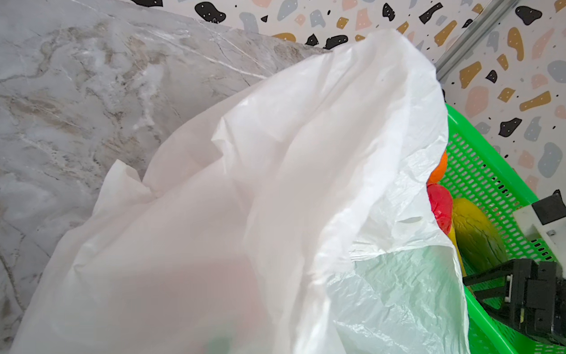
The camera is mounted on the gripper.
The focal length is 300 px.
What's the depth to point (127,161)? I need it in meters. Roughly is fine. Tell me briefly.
About 0.31 m.
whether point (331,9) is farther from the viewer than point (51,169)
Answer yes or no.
Yes
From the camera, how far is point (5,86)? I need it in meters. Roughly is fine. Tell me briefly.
Its depth is about 0.30 m.
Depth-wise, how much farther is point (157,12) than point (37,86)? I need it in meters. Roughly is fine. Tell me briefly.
Roughly 0.14 m farther from the camera.
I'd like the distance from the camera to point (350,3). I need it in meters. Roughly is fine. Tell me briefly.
It's 0.58 m away.
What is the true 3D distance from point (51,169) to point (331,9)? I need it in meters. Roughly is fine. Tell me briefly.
My estimate is 0.50 m.
